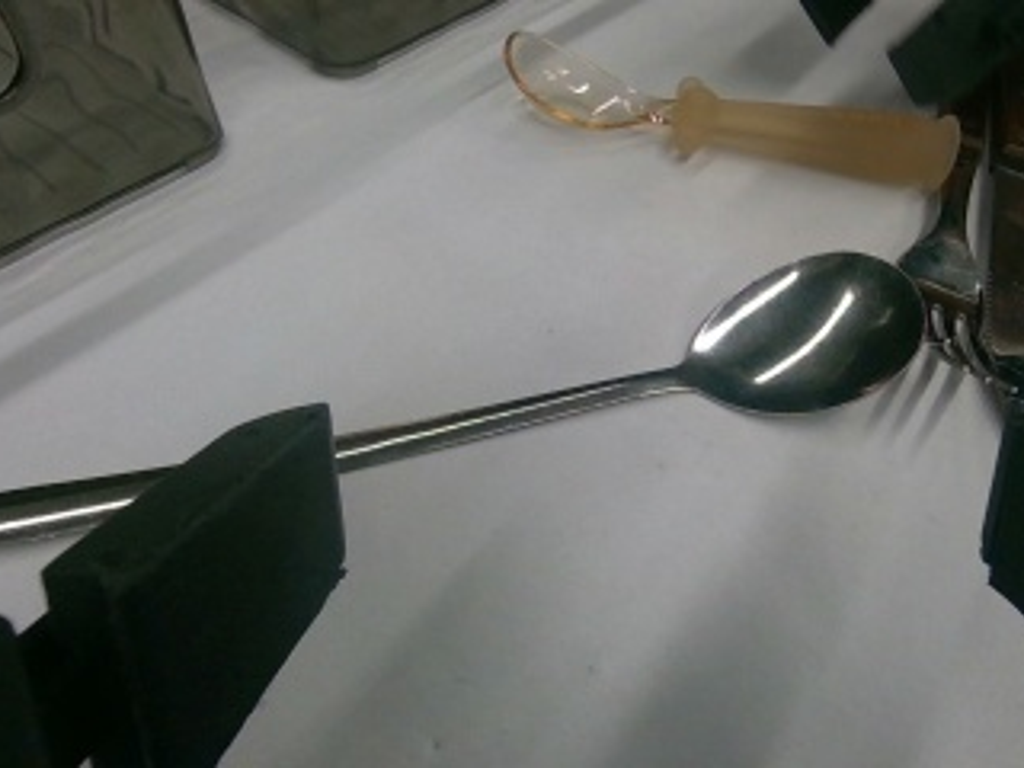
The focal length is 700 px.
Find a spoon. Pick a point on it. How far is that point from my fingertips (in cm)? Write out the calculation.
Where the fingertips would meet: pixel (657, 429), depth ≈ 11.4 cm
Spoon: pixel (888, 148), depth ≈ 19.9 cm
Forward = object depth − fingertip depth = 19.9 − 11.4 = 8.5 cm
Right of the fingertips ≈ 7.4 cm
Down from the fingertips ≈ -7.5 cm
Straight-line distance = √(forward² + right² + down²) = √(8.5² + 7.4² + (-7.5)²) = 13.5 cm
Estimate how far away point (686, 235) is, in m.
0.183
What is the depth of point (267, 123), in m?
0.185
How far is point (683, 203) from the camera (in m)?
0.190
